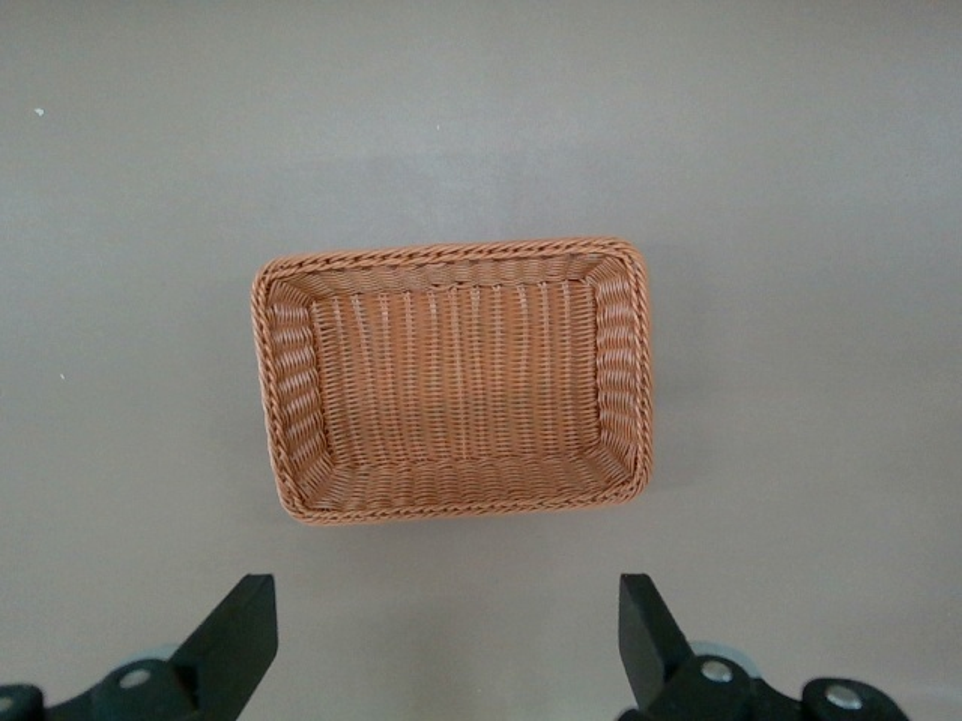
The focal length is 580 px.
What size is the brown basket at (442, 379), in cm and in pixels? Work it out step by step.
Real size ≈ 33.5 cm
Edges: (264, 393), (648, 367)
Apparent size = √((648 − 264)² + (393 − 367)²) = 385 px
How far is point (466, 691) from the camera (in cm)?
62.0
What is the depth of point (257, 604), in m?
0.139
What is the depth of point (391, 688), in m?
0.619
